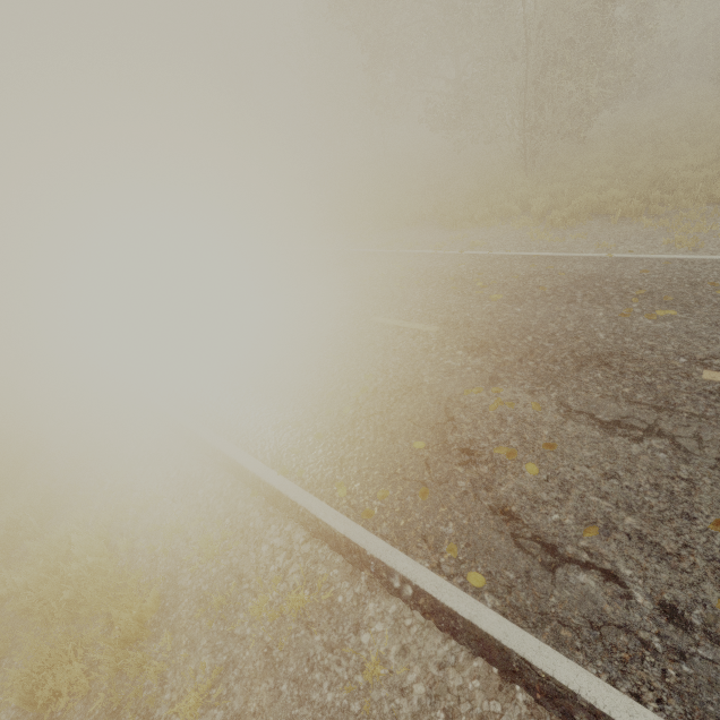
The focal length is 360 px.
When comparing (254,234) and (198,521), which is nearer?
(198,521)

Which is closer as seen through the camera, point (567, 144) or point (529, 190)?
point (529, 190)

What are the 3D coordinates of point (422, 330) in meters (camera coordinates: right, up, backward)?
(1.13, 0.54, -6.53)

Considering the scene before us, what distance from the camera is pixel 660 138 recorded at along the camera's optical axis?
13.7m

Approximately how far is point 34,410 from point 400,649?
9.47 meters

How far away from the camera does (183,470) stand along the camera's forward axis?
18.0 ft

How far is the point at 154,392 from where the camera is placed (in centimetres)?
733

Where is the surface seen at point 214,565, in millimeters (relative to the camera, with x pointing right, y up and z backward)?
(-1663, -2348, -4136)

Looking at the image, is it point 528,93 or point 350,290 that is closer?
point 350,290

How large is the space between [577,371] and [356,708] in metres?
4.34

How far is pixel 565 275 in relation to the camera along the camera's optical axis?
6.97 m

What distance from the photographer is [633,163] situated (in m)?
11.6

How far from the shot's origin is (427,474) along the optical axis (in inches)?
164

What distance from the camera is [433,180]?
1607 cm

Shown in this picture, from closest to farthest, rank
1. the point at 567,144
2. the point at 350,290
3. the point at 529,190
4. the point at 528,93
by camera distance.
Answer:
the point at 350,290
the point at 529,190
the point at 528,93
the point at 567,144

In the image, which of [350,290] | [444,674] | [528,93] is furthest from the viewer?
[528,93]

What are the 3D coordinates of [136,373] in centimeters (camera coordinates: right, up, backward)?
(-509, -29, -823)

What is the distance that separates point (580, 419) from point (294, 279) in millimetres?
8182

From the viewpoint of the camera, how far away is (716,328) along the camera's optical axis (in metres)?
4.82

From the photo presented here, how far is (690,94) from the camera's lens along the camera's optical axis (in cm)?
1778

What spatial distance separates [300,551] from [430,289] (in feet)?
18.7

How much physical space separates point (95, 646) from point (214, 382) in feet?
13.5

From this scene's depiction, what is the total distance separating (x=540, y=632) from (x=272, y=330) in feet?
22.4
